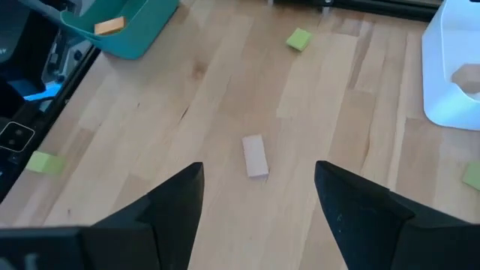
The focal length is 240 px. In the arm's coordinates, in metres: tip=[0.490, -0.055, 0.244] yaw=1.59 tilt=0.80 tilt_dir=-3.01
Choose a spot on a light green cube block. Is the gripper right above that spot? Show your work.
Light green cube block: at (472, 172)
Spot straight below the gripper: (268, 222)
Error right in the image ≈ 0.274 m
Error up in the image ≈ 0.059 m
Image right, in the arm's axes = (cos(yaw), sin(yaw)) = (cos(1.59), sin(1.59)) = (-0.019, 1.000)
Image up, in the arm's axes = (-sin(yaw), cos(yaw)) = (-1.000, -0.019)
Move = error right * image right + error up * image up = 0.274 * (-0.019, 1.000) + 0.059 * (-1.000, -0.019) = (-0.064, 0.273) m
Target = tip + move = (0.490, -0.055) + (-0.064, 0.273) = (0.426, 0.218) m
Distance to move = sqrt((-0.064)^2 + 0.273^2) = 0.280 m
Lined up (within 0.02 m)? 0.280 >= 0.02, so no
